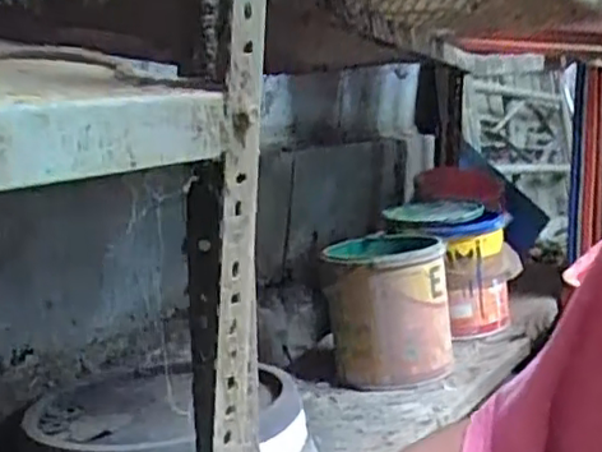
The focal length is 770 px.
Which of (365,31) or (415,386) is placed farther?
(415,386)

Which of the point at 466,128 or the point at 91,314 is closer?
the point at 91,314

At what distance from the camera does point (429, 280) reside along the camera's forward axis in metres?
1.107

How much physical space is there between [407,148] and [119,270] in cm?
105.5

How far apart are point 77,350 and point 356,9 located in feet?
2.173

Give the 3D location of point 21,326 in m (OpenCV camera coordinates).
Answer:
(-0.378, 0.135, 1.034)

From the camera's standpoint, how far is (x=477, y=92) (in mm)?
2048

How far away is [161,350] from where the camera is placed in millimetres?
1143

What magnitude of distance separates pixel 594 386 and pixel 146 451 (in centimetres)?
52.5

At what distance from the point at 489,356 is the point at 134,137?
0.957 metres

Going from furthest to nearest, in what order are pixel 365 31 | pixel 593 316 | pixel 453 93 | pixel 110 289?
1. pixel 453 93
2. pixel 110 289
3. pixel 365 31
4. pixel 593 316

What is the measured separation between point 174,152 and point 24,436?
539mm

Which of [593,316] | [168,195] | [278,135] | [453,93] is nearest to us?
[593,316]

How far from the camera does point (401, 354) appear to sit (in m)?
1.090

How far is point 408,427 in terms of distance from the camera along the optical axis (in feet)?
3.088

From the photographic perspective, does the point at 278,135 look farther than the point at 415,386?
Yes

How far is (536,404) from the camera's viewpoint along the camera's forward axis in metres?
0.329

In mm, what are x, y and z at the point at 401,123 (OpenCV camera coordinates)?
(266, -272, 2046)

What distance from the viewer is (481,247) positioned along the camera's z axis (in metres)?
1.313

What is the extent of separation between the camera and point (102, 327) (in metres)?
1.091

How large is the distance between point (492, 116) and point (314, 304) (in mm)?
998

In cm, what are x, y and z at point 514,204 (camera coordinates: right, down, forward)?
(53.0, -5.2, 191.8)

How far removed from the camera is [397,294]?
109.3 cm
